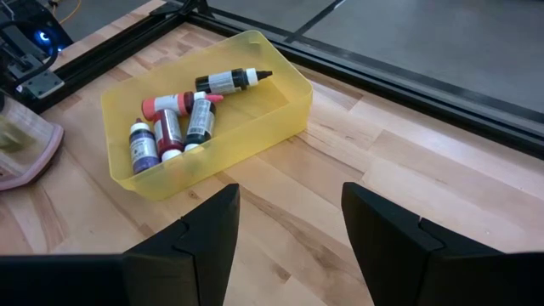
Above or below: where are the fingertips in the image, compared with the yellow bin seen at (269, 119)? below
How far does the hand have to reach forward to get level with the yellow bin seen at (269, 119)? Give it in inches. 8.9
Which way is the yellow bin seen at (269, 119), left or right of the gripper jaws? left
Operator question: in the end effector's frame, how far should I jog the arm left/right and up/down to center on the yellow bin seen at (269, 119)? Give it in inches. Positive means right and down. -0.5, 1.0
